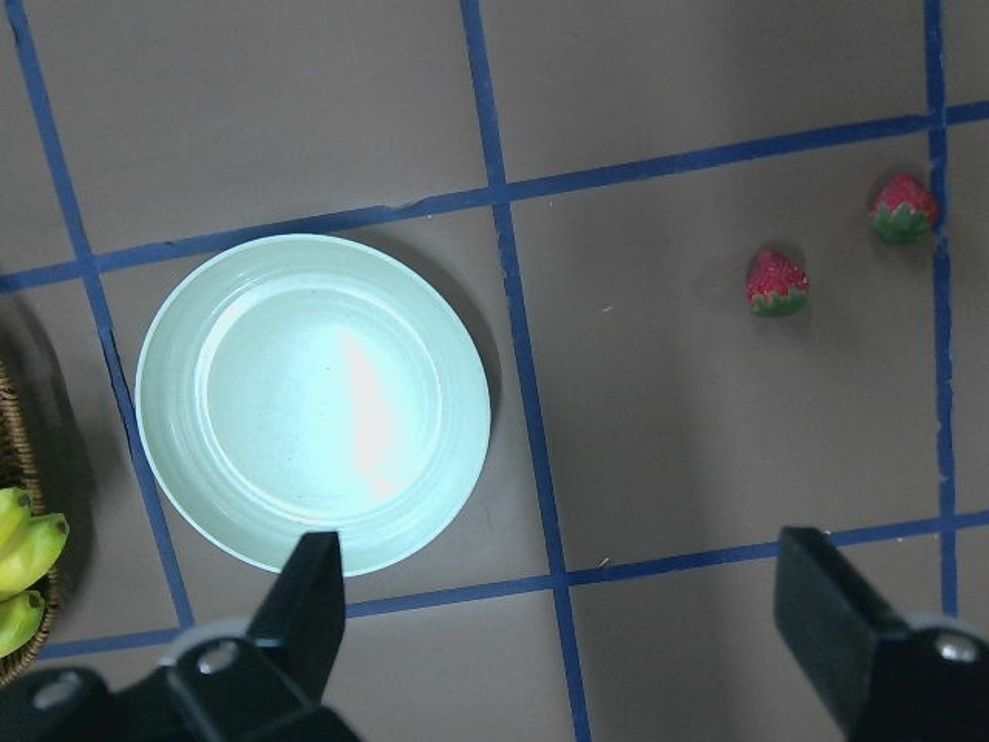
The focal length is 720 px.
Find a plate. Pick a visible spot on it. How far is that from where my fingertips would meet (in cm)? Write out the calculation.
Where the fingertips would meet: at (558, 544), depth: about 15.9 cm
Plate: at (311, 390), depth: about 42.0 cm
Ahead = object depth - fingertip depth = 42.0 - 15.9 = 26.1 cm
Right of the fingertips: about -12.5 cm
Down from the fingertips: about -2.6 cm
Straight-line distance = sqrt(ahead^2 + right^2 + down^2) = sqrt(26.1^2 + (-12.5)^2 + (-2.6)^2) = 29.1 cm
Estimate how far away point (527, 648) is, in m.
0.463
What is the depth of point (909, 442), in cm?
42.9
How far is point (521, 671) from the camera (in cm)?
46.6
